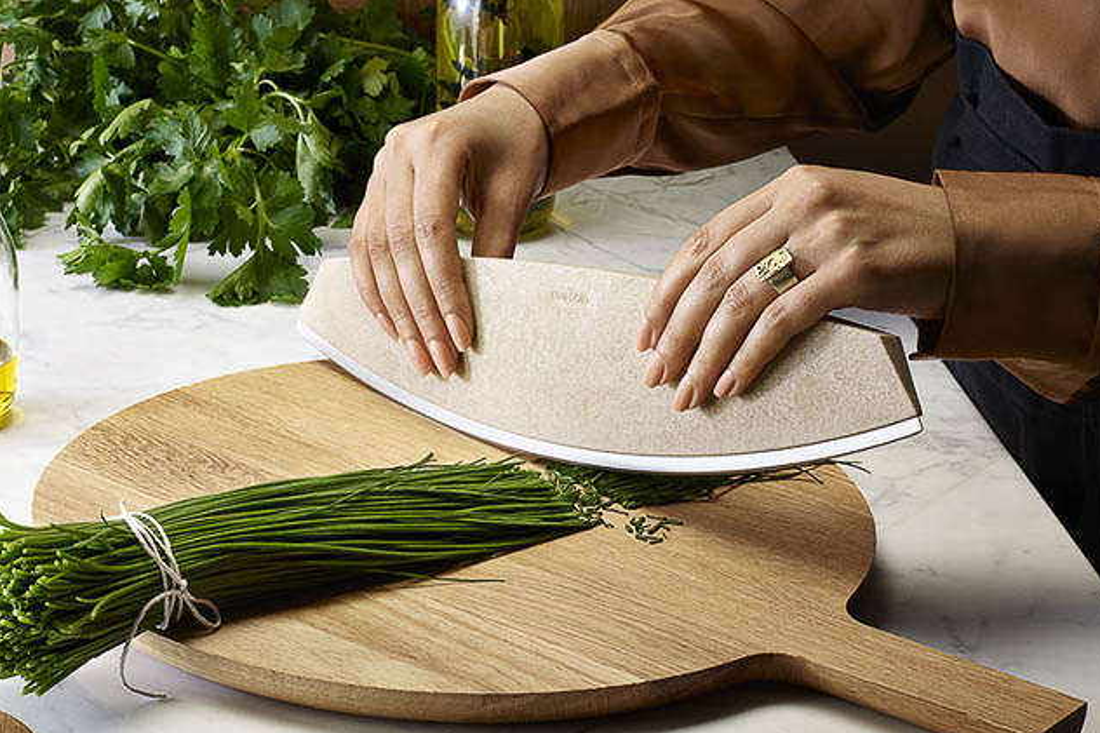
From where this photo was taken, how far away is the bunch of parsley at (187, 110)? Looks like 6.5 feet.
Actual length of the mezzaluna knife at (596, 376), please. I make the mezzaluna knife at (596, 376) about 1.1 feet.
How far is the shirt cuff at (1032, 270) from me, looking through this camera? 5.1 feet.
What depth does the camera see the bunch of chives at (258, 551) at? 4.9 feet or so.
